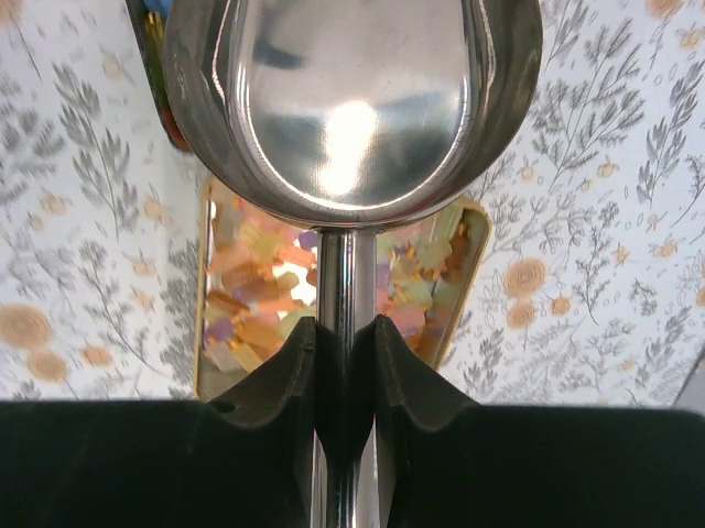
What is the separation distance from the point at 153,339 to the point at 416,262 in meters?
0.218

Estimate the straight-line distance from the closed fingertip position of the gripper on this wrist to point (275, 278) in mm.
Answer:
186

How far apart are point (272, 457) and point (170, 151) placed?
0.892ft

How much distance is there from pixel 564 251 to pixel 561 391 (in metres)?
0.175

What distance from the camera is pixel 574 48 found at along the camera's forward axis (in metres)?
0.291

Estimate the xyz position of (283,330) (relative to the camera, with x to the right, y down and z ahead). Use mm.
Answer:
(-55, 49, 346)

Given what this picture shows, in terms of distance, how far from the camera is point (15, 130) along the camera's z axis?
25.9 centimetres

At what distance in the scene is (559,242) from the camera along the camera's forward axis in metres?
0.366

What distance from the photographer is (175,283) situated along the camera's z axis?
0.325 m

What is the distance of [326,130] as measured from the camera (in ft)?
0.433

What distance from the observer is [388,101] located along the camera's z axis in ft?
0.438

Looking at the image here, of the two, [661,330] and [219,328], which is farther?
[661,330]

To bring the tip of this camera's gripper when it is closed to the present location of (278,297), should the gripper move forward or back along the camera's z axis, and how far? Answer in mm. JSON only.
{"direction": "forward", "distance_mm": 184}

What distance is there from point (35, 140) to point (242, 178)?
216 mm

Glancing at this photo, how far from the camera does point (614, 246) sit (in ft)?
1.240

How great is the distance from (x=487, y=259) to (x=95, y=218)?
29.7 cm

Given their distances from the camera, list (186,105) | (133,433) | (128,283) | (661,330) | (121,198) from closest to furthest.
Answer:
(133,433) → (186,105) → (121,198) → (128,283) → (661,330)

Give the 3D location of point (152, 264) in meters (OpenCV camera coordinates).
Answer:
(-0.146, -0.003, 0.315)

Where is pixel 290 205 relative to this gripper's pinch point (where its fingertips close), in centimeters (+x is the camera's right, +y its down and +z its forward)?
(-1.8, -3.8, -1.8)

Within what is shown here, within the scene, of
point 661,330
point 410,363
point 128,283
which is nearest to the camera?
point 410,363

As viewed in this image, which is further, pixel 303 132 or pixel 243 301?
pixel 243 301

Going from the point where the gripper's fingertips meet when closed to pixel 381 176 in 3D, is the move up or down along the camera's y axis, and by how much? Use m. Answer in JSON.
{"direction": "up", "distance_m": 0.047}

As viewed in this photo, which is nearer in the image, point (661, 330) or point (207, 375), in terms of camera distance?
point (207, 375)

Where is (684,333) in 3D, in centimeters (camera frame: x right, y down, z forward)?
(34.8, 6.8, 44.9)

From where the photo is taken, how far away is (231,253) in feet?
1.003

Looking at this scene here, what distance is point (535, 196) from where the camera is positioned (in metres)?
0.341

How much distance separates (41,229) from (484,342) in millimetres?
368
